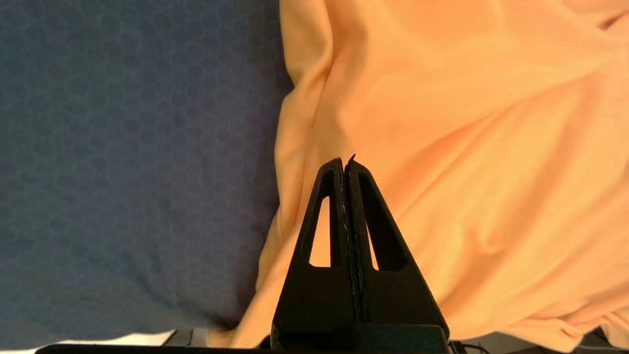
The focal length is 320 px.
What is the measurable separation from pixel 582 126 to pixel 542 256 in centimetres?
8.7

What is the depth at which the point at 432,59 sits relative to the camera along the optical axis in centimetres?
14.9

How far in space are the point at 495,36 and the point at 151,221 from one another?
0.630 feet

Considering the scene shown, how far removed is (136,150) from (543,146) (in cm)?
22.2

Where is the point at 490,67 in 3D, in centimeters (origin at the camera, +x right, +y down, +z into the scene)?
(8.7, -5.7, 15.8)

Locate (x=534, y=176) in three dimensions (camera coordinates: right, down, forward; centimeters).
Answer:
(13.4, -0.3, 19.3)

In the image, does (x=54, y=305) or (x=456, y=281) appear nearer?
(x=54, y=305)

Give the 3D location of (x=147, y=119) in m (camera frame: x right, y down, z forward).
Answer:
(-0.074, -0.027, 0.139)

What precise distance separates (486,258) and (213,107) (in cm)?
18.6

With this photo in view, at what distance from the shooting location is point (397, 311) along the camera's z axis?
0.241ft

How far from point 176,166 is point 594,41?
0.752 feet

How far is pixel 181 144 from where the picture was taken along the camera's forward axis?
0.478ft

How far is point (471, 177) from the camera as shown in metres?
0.182

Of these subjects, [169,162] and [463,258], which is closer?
[169,162]

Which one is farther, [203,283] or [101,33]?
[203,283]

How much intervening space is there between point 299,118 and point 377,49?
0.044m

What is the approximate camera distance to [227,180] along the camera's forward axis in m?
0.157

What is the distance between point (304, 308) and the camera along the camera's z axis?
75 mm

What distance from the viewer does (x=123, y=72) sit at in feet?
0.434

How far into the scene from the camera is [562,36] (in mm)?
167

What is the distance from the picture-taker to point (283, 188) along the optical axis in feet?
0.483
